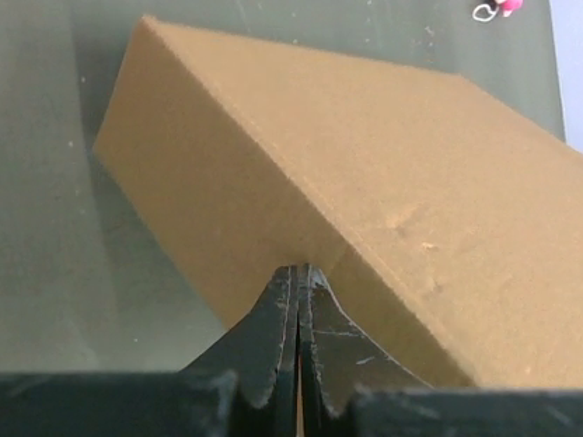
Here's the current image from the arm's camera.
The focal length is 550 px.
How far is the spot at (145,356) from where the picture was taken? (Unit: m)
Roughly 0.242 meters
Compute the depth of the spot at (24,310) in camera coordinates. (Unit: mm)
Roughly 205 millimeters
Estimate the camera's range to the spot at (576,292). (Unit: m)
Roughly 0.169 meters
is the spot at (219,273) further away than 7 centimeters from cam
Yep
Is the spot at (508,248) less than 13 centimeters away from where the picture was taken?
Nope
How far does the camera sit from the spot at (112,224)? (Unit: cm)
Roughly 23.3 centimeters
